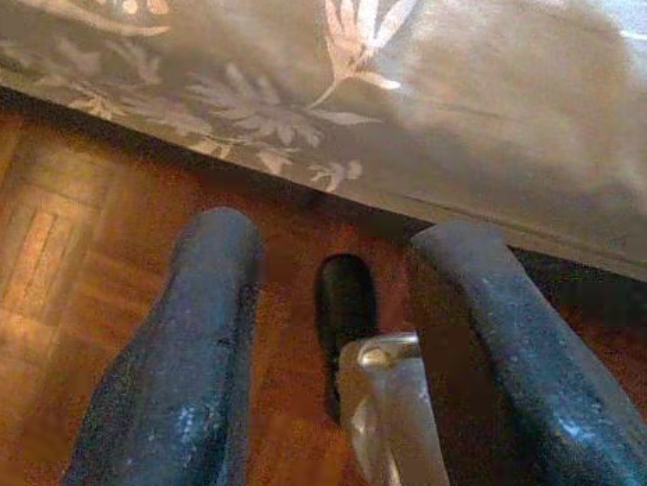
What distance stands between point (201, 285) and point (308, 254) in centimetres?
64.3

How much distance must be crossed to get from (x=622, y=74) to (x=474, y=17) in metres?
0.076

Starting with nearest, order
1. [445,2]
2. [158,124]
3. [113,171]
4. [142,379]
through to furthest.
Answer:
1. [142,379]
2. [445,2]
3. [158,124]
4. [113,171]

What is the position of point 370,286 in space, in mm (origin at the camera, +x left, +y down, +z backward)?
(-56, 54, -701)

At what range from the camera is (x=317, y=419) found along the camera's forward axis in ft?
2.350

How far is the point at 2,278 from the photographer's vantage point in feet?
2.260

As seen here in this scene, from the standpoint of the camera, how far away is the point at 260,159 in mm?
437

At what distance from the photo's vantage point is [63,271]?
0.696 metres

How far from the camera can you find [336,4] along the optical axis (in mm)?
269

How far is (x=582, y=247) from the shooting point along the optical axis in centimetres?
37.9

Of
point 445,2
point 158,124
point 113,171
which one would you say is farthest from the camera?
point 113,171

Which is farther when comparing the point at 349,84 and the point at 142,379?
the point at 349,84

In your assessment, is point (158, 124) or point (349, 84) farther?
point (158, 124)

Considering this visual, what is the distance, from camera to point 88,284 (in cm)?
70.1

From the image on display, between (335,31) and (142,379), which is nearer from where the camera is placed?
(142,379)

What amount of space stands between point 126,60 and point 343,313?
44.0 cm

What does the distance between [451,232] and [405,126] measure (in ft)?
0.694

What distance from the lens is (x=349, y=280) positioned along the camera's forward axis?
694 mm

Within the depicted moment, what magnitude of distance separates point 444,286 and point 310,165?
34.0 centimetres

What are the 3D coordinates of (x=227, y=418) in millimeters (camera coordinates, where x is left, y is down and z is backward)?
(10, 19, -61)

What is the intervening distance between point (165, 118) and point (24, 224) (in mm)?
401

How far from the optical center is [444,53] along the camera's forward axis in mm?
276

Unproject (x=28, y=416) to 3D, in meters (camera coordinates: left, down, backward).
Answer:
(0.367, 0.216, -0.694)
